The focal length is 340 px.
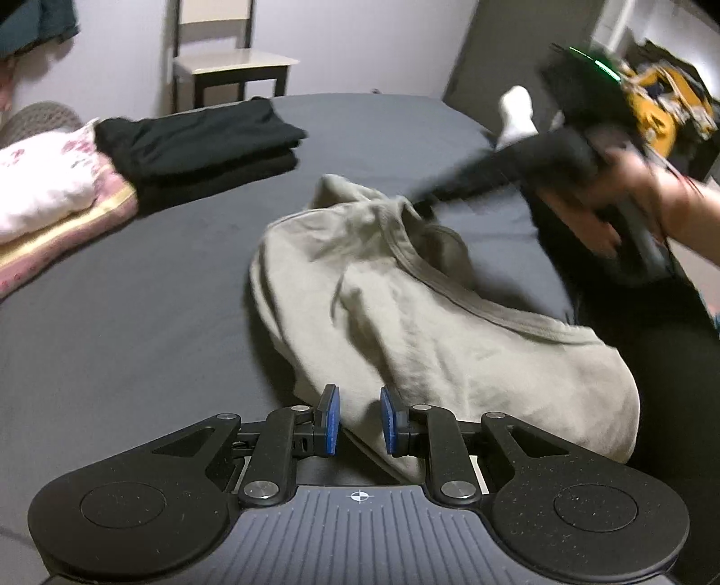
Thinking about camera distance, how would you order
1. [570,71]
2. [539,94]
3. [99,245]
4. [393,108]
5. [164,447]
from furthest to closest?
1. [539,94]
2. [393,108]
3. [99,245]
4. [570,71]
5. [164,447]

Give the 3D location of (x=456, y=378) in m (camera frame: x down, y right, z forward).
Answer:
(0.033, 0.048, 0.160)

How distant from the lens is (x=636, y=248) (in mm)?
191

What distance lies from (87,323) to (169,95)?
155.0 centimetres

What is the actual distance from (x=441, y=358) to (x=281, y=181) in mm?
264

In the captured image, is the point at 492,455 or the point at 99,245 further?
the point at 99,245

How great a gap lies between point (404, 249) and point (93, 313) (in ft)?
0.746

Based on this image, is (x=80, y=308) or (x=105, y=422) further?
(x=80, y=308)

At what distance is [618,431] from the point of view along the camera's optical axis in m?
0.146

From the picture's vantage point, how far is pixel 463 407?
0.498ft

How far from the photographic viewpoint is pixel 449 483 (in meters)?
0.063

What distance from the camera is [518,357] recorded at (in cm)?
16.8

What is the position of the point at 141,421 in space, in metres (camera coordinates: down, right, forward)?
(0.065, -0.129, 0.160)

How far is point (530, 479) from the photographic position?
60 millimetres

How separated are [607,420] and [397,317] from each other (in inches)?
5.50

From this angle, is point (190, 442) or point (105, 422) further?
point (105, 422)

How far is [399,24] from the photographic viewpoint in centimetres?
152.0

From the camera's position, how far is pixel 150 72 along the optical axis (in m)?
0.976

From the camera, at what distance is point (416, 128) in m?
0.535

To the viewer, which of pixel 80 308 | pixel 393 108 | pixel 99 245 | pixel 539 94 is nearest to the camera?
pixel 80 308

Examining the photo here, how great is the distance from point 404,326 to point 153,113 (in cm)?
168.2

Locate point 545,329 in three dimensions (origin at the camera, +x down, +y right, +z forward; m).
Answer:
(0.010, 0.106, 0.171)

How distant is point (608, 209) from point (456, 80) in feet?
8.785
